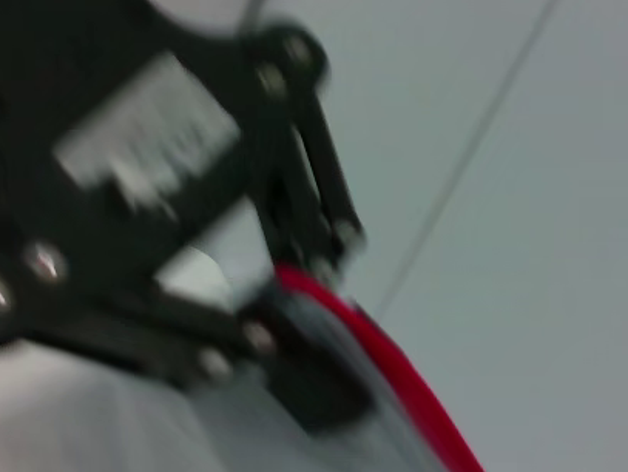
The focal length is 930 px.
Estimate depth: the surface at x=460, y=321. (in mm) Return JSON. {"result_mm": 566}
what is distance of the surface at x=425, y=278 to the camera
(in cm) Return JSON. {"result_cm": 60.2}
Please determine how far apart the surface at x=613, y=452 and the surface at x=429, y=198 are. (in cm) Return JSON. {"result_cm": 22.1}
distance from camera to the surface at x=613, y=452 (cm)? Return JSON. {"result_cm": 44.7}
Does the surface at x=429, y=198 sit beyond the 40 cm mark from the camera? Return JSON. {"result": true}
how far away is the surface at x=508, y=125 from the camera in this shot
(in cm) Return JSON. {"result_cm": 56.6}
